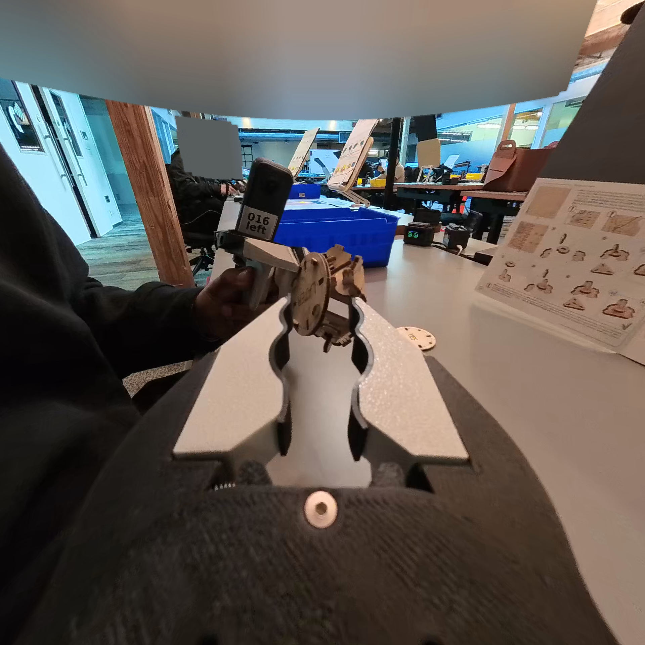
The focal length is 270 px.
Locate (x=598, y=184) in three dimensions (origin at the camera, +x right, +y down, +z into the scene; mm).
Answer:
(324, -162, 318)

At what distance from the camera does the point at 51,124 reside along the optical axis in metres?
3.658

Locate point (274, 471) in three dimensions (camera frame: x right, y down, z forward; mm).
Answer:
(-33, 104, 188)

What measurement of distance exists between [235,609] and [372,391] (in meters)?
0.053

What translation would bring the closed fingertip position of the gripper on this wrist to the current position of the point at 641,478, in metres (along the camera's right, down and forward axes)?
(0.213, 0.119, 0.028)

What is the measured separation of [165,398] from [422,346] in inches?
11.40

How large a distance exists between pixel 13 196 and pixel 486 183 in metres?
2.630

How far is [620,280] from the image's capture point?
11.94 inches

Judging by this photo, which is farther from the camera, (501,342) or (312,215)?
(312,215)

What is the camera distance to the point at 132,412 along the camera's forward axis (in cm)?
24.0

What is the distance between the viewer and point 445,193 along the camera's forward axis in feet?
8.027

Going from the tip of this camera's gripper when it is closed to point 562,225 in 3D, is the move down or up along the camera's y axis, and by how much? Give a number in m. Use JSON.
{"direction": "up", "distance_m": 0.109}

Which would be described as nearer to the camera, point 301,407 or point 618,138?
point 301,407

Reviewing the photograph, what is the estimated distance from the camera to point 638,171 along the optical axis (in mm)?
323

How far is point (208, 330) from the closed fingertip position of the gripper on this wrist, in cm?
20.7

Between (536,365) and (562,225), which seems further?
(562,225)

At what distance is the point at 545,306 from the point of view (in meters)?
0.357

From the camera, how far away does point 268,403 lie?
0.075 m

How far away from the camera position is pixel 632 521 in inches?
6.23

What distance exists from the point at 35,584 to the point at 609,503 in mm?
313

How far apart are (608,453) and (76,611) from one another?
0.296m

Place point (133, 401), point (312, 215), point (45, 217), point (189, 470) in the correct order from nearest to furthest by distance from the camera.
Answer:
point (189, 470) → point (45, 217) → point (133, 401) → point (312, 215)

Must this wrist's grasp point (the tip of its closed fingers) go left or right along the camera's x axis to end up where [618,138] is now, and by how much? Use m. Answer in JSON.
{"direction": "right", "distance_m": 0.378}

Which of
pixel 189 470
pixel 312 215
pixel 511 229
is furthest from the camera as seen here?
pixel 312 215

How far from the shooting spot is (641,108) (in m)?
0.333

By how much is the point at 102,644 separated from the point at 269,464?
168 mm

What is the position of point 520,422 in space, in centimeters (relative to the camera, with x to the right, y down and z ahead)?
(16.3, 8.2, 22.3)
